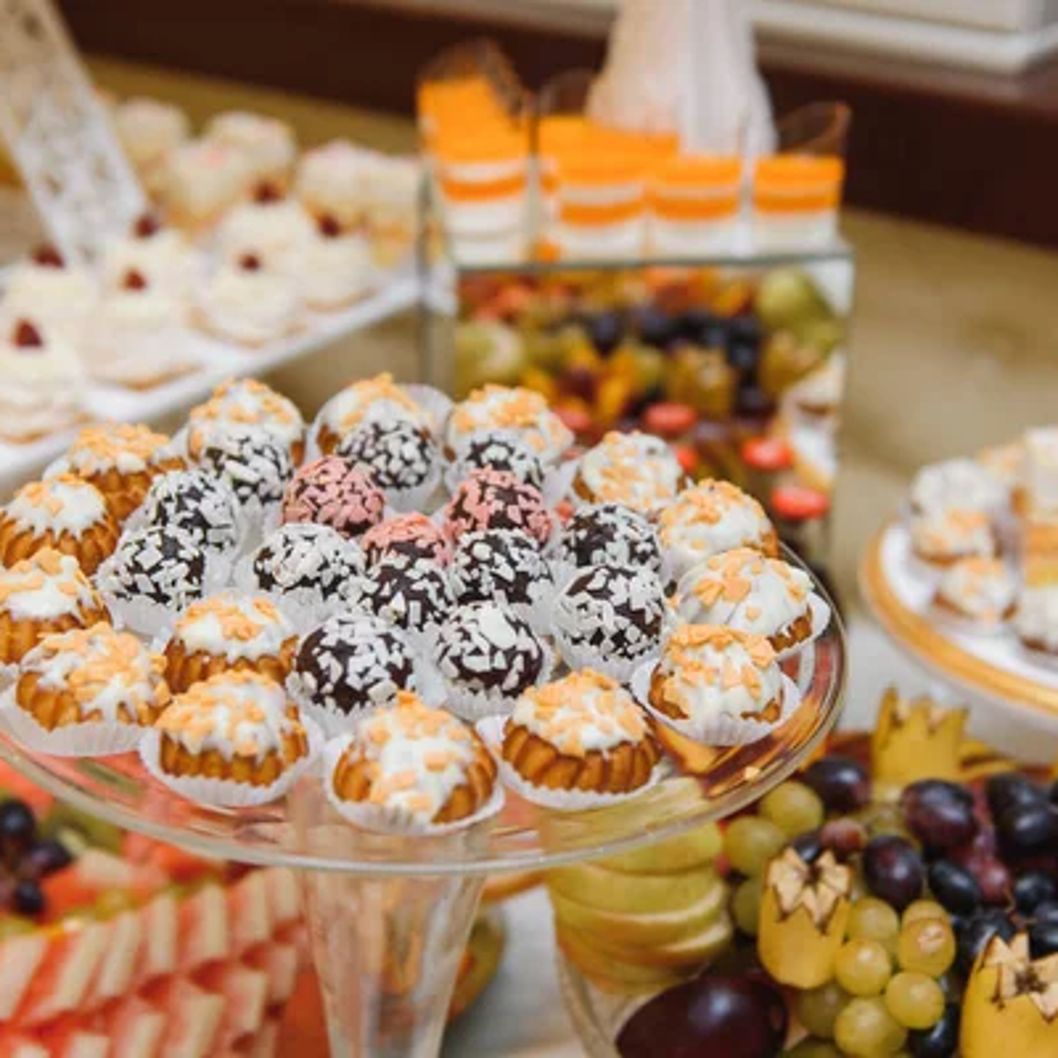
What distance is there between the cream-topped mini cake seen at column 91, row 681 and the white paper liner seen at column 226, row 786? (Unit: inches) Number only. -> 2.1
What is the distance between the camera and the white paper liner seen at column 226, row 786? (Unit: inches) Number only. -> 29.6
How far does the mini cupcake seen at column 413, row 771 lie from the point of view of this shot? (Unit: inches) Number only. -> 29.2
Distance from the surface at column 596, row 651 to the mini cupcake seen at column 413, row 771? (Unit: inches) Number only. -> 3.6
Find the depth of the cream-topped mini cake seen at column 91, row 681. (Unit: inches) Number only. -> 30.2
